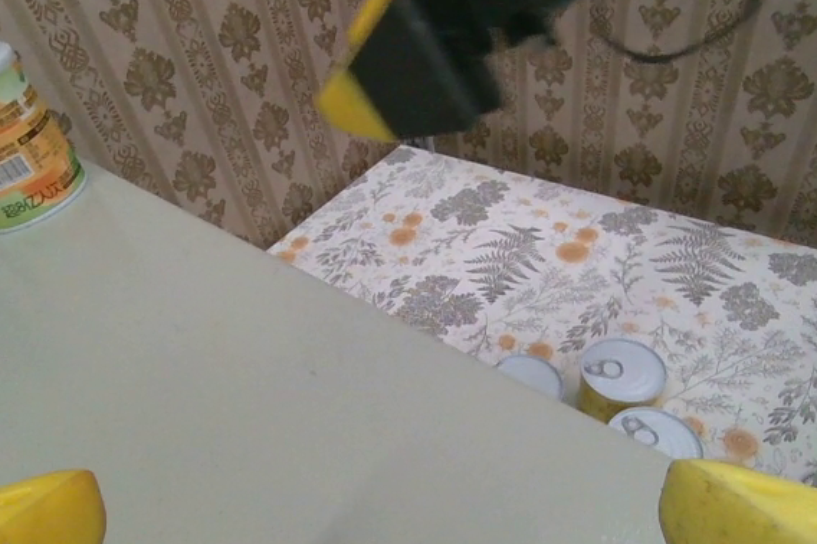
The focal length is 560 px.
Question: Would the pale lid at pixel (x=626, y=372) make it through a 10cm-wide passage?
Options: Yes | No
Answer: Yes

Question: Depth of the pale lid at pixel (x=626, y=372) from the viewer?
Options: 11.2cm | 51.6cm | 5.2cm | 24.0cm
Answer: 51.6cm

